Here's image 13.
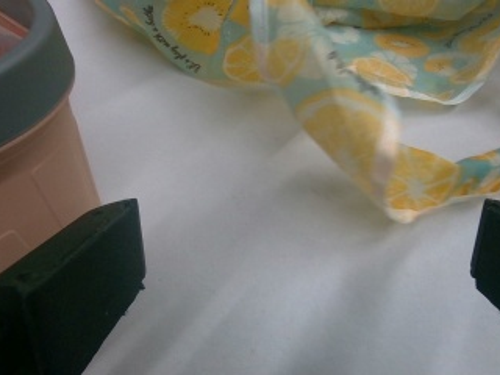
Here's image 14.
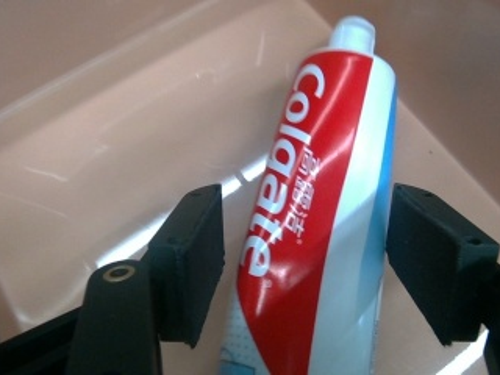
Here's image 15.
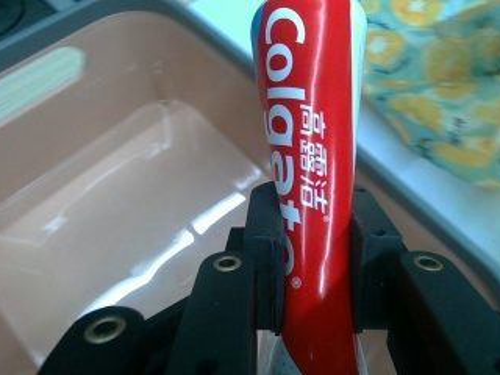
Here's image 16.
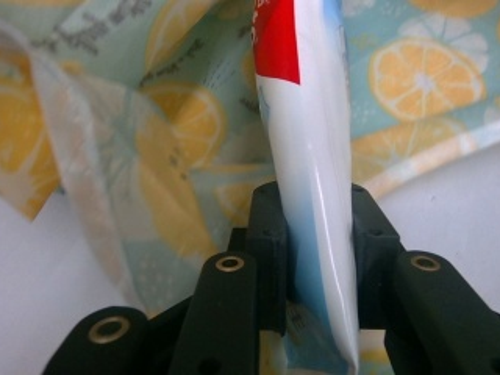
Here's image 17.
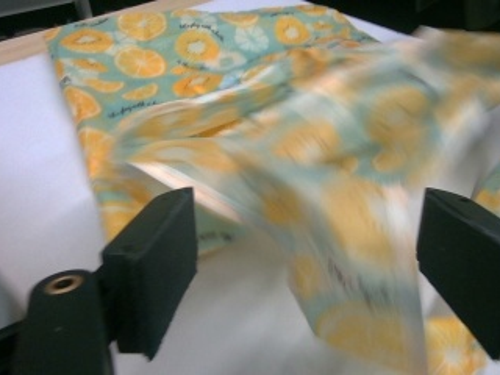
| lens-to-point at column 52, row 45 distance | 352 millimetres |
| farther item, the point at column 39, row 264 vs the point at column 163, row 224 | the point at column 39, row 264 |
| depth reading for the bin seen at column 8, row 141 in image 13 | 83 millimetres |
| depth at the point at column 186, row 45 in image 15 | 214 millimetres |
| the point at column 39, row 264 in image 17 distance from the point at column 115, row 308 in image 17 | 159 millimetres |
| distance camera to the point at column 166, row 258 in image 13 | 152 millimetres |
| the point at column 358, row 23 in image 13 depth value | 298 millimetres |
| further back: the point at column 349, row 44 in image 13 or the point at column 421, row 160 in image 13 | the point at column 349, row 44 in image 13 |
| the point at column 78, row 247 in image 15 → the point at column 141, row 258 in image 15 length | 42 millimetres |
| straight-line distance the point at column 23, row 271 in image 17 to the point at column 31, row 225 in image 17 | 32 millimetres |
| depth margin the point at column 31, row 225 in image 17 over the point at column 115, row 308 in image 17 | 147 millimetres |
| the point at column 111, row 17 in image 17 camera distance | 386 millimetres |
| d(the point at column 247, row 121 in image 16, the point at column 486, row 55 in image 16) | 112 millimetres |
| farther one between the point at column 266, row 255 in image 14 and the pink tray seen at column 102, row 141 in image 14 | the pink tray seen at column 102, row 141 in image 14 |
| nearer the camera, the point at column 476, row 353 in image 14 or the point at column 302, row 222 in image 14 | the point at column 302, row 222 in image 14 |
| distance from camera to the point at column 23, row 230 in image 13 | 106 millimetres |
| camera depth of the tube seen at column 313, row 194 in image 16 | 75 millimetres |
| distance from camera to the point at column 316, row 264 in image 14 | 86 millimetres |
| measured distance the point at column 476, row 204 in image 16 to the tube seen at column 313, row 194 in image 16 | 86 millimetres |
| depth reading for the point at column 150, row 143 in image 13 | 198 millimetres |
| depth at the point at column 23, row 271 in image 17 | 195 millimetres |
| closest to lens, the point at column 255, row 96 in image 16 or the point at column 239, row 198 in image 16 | the point at column 239, row 198 in image 16 |
